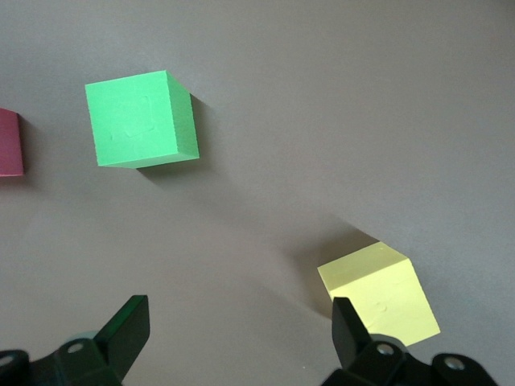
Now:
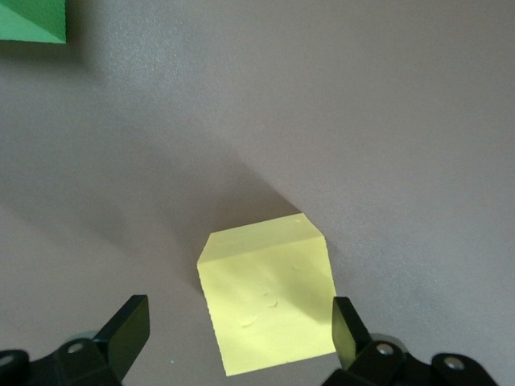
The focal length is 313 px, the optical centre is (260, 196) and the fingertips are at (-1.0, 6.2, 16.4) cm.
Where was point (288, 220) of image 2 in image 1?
[374, 249]
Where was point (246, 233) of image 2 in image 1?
[347, 263]
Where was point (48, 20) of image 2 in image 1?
[188, 148]
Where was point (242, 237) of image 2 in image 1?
[347, 267]
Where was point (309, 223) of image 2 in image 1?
[391, 249]
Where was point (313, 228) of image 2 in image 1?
[397, 253]
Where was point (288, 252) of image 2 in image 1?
[387, 273]
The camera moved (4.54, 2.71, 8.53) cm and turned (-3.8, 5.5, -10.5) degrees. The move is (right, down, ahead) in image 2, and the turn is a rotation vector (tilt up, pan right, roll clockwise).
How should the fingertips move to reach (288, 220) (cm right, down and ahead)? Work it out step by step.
In image 1: (374, 249)
Lens distortion: small
With the camera's turn undone = (374, 249) rotated by (3.8, -5.5, 10.5) degrees = (331, 243)
Parallax in x = 331 - 288 = 43 px
Pixels from centre = 331 - 260 = 71 px
Depth = (focal length * move right - pixels from centre * move ahead) / parallax = (313 * 4.54 - 71 * 8.53) / 43 = (1421.02 - 605.63) / 43 = 815.39 / 43 = 19.0 cm
Right of the camera = (x - centre x) * depth / focal length = (288 - 260) * 19.0 / 313 = 1.7 cm
Down from the camera = (y - centre y) * depth / focal length = (220 - 196) * 19.0 / 313 = 1.5 cm
From the fingertips = (right, down, depth) - fingertips = (1.7, 1.5, 19.0) - (-1.0, 6.2, 16.4) = (2.7, -4.7, 2.6) cm
Is that point where the fingertips would close? no
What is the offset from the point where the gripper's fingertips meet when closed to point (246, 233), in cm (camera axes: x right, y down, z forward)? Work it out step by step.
In image 1: (347, 263)
Lens distortion: small
With the camera's turn undone = (347, 263) rotated by (3.8, -5.5, 10.5) degrees = (303, 252)
Parallax in x = 303 - 246 = 57 px
Pixels from centre = 303 - 260 = 43 px
Depth = (focal length * move right - pixels from centre * move ahead) / parallax = (313 * 4.54 - 43 * 8.53) / 57 = (1421.02 - 366.79) / 57 = 1054.23 / 57 = 18.5 cm
Right of the camera = (x - centre x) * depth / focal length = (246 - 260) * 18.5 / 313 = -0.8 cm
Down from the camera = (y - centre y) * depth / focal length = (233 - 196) * 18.5 / 313 = 2.2 cm
From the fingertips = (right, down, depth) - fingertips = (-0.8, 2.2, 18.5) - (-1.0, 6.2, 16.4) = (0.2, -4.0, 2.1) cm
Is that point where the fingertips would close? no
